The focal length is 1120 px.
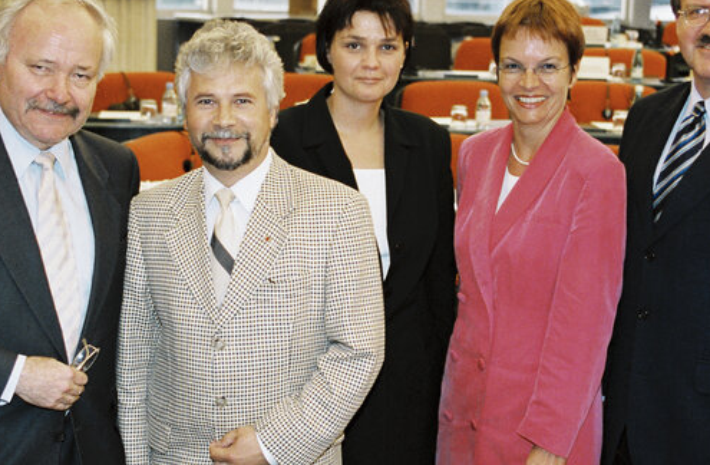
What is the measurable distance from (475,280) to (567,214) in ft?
0.80

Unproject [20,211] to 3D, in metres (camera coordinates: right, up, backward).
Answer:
(-0.63, 0.04, -2.10)

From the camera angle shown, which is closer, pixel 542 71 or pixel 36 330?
pixel 36 330

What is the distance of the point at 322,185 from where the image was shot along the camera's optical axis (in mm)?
2221

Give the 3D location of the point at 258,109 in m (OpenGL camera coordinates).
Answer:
(-0.18, 0.23, -2.14)

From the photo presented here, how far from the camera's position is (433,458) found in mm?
2711

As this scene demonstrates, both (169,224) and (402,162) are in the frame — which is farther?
(402,162)

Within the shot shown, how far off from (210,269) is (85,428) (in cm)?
41

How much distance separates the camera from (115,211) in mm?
2271

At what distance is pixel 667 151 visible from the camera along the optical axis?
2.48 metres

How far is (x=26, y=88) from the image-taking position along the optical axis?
212cm

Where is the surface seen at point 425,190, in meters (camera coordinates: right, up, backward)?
(0.16, 0.10, -2.64)

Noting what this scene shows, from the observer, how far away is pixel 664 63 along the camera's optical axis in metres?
10.3

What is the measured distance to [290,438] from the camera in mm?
2077

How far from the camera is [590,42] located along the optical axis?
11251 mm

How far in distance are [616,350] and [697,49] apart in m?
0.66

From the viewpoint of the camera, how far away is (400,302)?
256 centimetres

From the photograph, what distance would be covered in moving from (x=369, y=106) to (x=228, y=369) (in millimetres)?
851

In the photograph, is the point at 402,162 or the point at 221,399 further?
the point at 402,162

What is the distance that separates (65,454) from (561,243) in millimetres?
1106

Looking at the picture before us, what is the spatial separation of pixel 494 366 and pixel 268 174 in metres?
0.66
